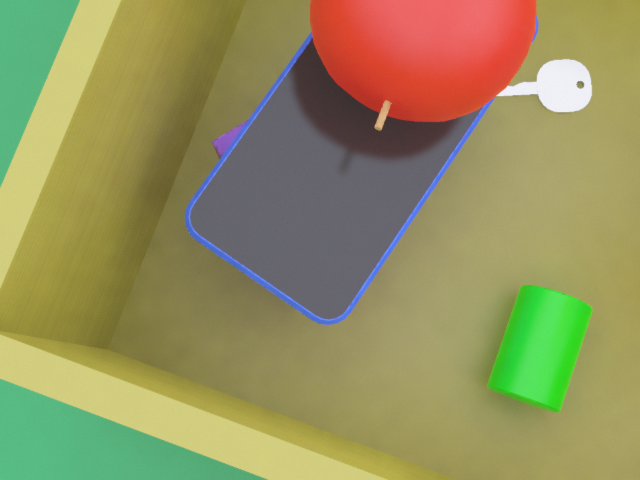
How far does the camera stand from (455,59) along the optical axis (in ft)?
1.008

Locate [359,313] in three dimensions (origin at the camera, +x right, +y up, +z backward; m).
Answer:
(0.018, -0.034, -0.441)

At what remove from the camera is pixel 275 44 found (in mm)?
460

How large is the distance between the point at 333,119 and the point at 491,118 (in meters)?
0.113

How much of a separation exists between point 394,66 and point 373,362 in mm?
169

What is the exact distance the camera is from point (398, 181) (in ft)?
1.221

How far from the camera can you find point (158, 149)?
1.304 ft

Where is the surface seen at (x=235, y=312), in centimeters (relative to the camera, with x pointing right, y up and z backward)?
(-3.9, -3.3, -44.1)

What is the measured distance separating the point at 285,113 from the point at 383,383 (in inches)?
5.43

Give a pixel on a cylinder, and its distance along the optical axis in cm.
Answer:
[540,347], 40.7 cm

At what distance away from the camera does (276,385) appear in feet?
1.430

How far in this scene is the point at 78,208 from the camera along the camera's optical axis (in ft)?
1.048

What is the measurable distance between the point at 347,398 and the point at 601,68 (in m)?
0.197

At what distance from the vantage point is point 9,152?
0.456 metres

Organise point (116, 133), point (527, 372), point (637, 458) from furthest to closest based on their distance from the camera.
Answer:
1. point (637, 458)
2. point (527, 372)
3. point (116, 133)

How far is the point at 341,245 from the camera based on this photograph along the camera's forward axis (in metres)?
0.367

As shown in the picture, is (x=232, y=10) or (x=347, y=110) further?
(x=232, y=10)

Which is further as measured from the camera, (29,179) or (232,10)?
(232,10)
